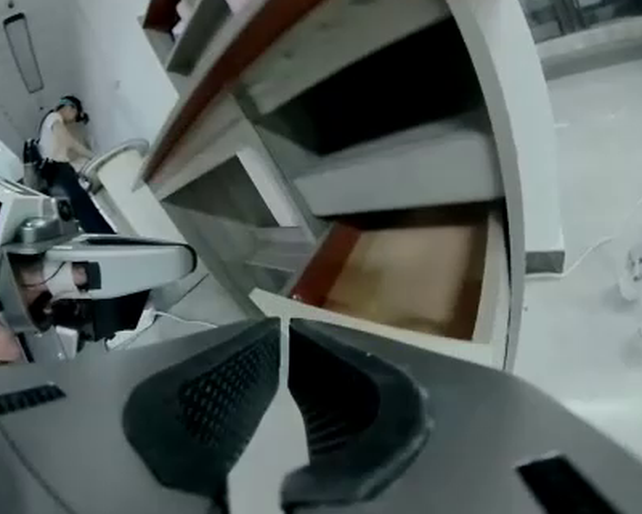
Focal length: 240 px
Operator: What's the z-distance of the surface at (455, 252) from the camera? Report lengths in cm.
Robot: 24.4 centimeters
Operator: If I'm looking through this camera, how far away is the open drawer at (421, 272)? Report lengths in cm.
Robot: 25.7 centimeters
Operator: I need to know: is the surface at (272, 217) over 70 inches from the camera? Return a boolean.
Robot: false
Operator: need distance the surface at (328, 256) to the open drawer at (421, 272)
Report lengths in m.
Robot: 0.109 meters
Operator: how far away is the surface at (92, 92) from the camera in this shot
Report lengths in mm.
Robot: 1438 millimeters
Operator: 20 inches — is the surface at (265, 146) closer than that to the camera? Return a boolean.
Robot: true
